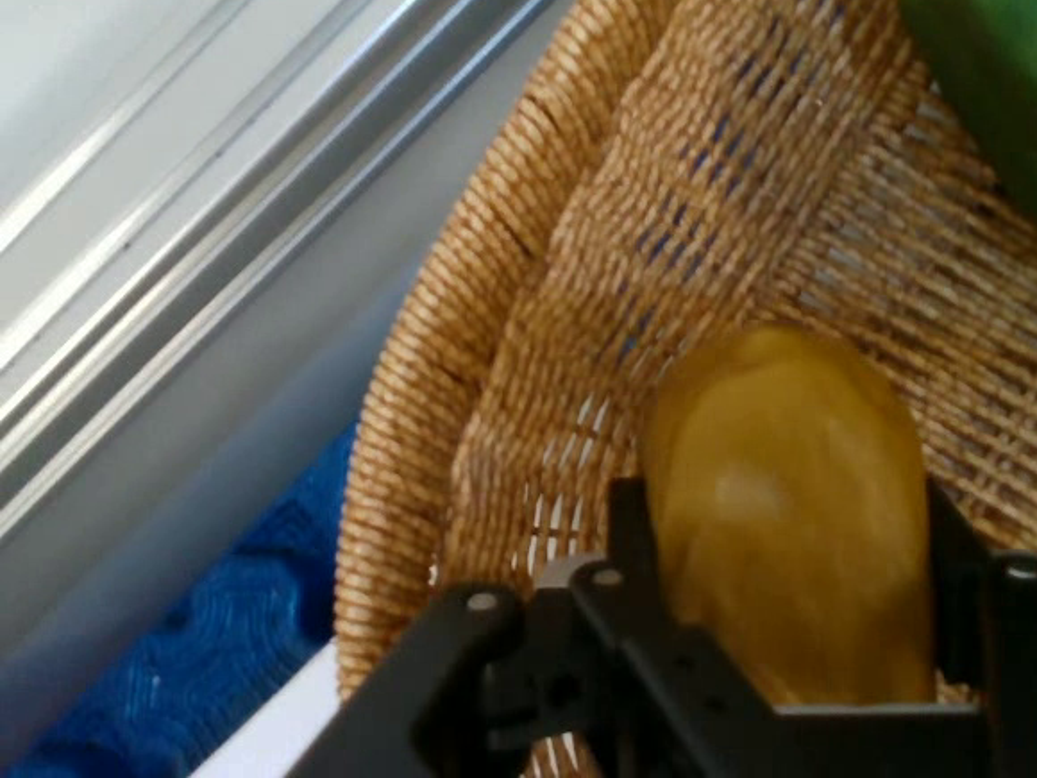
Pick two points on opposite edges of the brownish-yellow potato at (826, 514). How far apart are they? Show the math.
Real size ≈ 3.8 cm
Edges: (653, 523), (926, 510)
Size in the image = √((926 − 653)² + (523 − 510)²) = 273 px
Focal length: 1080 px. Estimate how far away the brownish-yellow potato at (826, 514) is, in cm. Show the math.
Distance from the camera = focal length × real size / size in the image = 1080 × 3.8 / 273 = 15.0 cm
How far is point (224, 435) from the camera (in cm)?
43.7
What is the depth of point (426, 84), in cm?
33.6
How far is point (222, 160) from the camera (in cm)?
31.3
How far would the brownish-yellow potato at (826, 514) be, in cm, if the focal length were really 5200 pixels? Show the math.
Distance from the camera = focal length × real size / size in the image = 5200 × 3.8 / 273 = 72.4 cm
